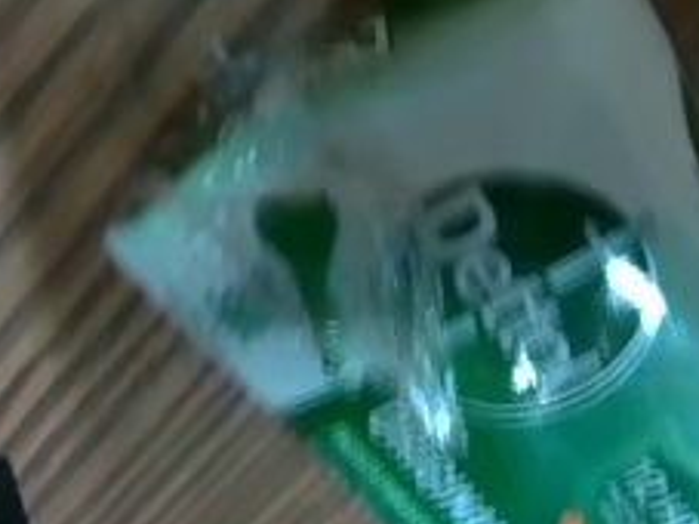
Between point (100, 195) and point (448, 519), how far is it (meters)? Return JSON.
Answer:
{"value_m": 0.056}
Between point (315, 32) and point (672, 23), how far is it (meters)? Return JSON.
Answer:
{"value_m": 0.041}
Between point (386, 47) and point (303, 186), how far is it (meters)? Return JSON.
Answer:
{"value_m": 0.015}
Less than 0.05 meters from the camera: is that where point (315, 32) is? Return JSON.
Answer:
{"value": false}
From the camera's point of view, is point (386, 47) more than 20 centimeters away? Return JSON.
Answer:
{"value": false}
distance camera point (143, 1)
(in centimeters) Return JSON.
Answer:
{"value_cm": 11.2}
